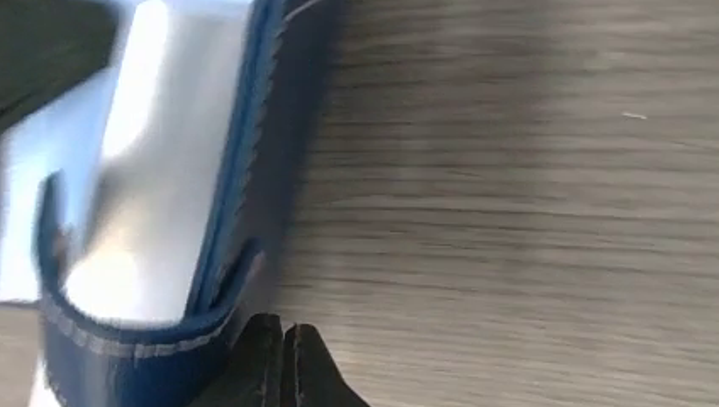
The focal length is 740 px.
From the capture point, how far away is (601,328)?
0.160 meters

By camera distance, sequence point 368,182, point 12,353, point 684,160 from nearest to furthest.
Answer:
1. point 684,160
2. point 368,182
3. point 12,353

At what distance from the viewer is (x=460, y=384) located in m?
0.177

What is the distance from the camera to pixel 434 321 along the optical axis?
175mm

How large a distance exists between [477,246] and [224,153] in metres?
0.068

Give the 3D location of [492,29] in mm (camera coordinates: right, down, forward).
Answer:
(26, -34, 151)

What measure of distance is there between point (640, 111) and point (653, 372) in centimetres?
5.6

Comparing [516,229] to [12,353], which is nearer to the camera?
[516,229]

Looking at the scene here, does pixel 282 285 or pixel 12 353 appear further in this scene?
pixel 12 353

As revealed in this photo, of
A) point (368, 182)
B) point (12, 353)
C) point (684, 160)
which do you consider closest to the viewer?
point (684, 160)

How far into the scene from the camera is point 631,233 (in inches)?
6.01

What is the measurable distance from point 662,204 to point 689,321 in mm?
25

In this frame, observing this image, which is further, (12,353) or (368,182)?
(12,353)

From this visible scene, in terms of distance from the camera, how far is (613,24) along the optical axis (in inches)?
5.64

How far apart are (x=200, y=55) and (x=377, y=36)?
4.6 cm

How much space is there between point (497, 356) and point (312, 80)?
0.076 metres

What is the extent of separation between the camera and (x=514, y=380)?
172 millimetres

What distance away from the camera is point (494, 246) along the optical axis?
0.539 ft

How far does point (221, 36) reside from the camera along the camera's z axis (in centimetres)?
12.8

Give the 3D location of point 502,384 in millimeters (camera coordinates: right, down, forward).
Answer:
(33, 42, 173)

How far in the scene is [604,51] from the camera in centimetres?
14.5

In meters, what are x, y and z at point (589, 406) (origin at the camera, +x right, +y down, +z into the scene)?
(0.051, 0.046, 0.167)
